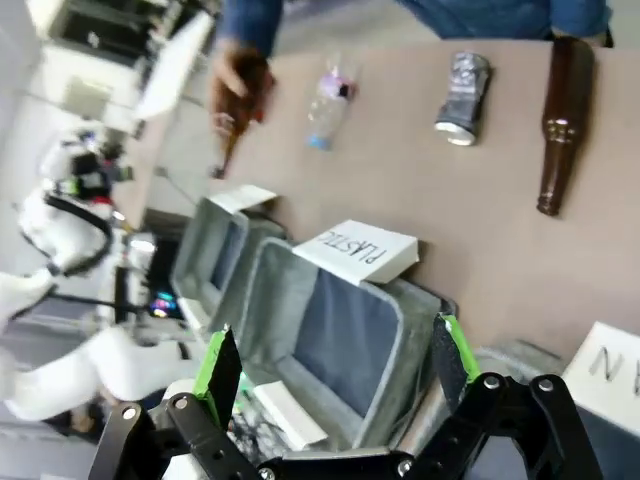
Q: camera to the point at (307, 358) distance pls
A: roughly 547mm
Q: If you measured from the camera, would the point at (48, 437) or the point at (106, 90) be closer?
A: the point at (48, 437)
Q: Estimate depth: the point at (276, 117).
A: roughly 773mm
